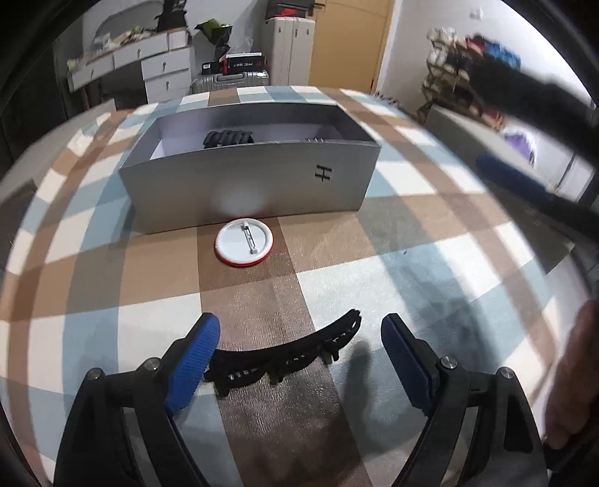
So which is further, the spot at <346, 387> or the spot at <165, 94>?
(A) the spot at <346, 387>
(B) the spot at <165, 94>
(B) the spot at <165, 94>
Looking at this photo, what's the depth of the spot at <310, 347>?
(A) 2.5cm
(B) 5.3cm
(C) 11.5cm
(C) 11.5cm
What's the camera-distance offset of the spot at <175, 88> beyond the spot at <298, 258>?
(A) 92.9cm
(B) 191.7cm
(A) 92.9cm
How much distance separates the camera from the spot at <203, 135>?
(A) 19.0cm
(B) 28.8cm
(A) 19.0cm
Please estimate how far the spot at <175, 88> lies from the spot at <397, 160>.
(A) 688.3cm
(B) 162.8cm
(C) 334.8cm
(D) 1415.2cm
(B) 162.8cm
